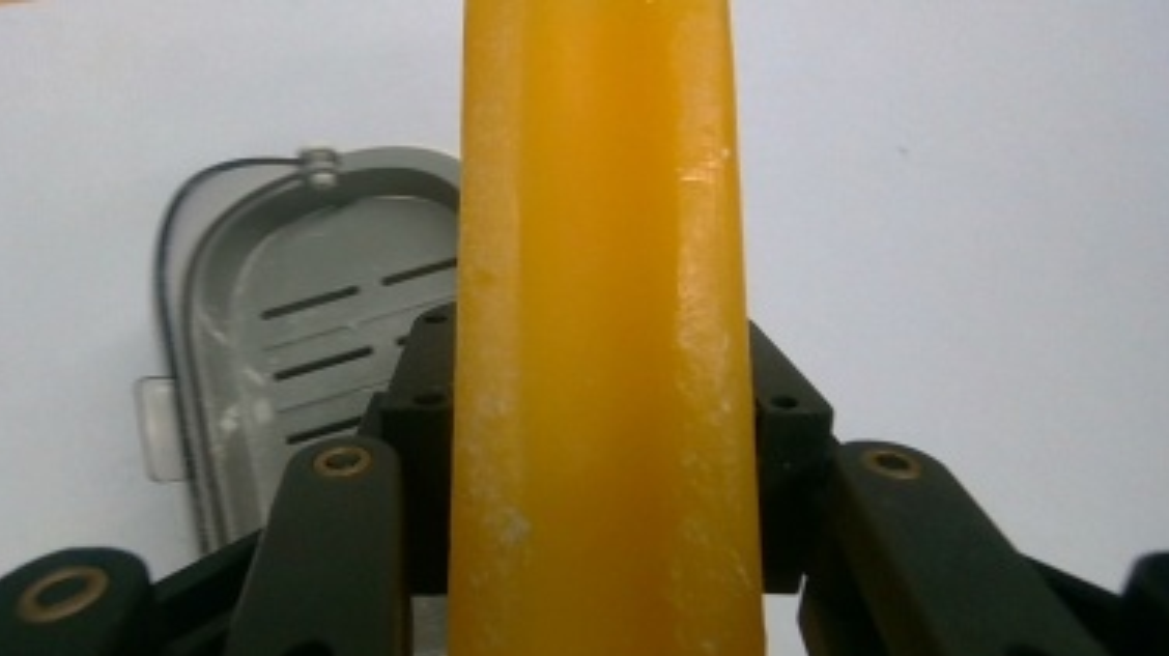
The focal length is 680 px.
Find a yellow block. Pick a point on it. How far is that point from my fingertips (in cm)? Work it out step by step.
Where the fingertips would meet: pixel (564, 344), depth ~ 10.8 cm
Yellow block: pixel (604, 645), depth ~ 6.9 cm
Forward = object depth - fingertip depth = 6.9 - 10.8 = -3.9 cm
Right of the fingertips ~ 0.2 cm
Down from the fingertips ~ 3.3 cm
Straight-line distance = sqrt(forward**2 + right**2 + down**2) = sqrt((-3.9)**2 + 0.2**2 + 3.3**2) = 5.1 cm
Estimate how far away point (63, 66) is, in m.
0.202
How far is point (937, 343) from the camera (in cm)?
25.1
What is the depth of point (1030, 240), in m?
0.277
